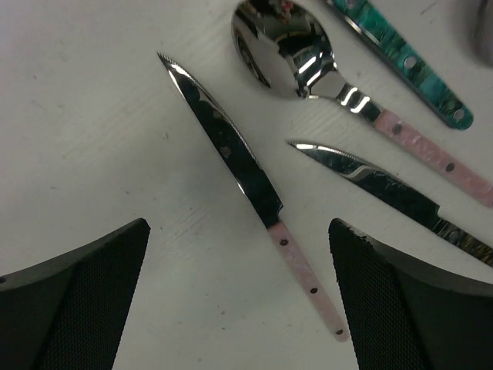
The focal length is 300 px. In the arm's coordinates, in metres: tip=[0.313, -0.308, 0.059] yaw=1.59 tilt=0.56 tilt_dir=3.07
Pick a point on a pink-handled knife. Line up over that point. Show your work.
Pink-handled knife: pixel (252, 180)
Spot straight below the gripper: (233, 205)
Offset right in the image ~ 0.011 m
Offset up in the image ~ 0.017 m
Image right, in the arm's axes = (cos(yaw), sin(yaw)) = (cos(1.59), sin(1.59)) = (-0.019, 1.000)
Image up, in the arm's axes = (-sin(yaw), cos(yaw)) = (-1.000, -0.019)
Move = offset right * image right + offset up * image up = 0.011 * (-0.019, 1.000) + 0.017 * (-1.000, -0.019) = (-0.017, 0.011) m
New position = tip + move = (0.313, -0.308) + (-0.017, 0.011) = (0.296, -0.297) m
Distance to move = sqrt((-0.017)**2 + 0.011**2) = 0.02025 m
Lined up to begin with (within 0.02 m)? 0.02025 >= 0.02, so no
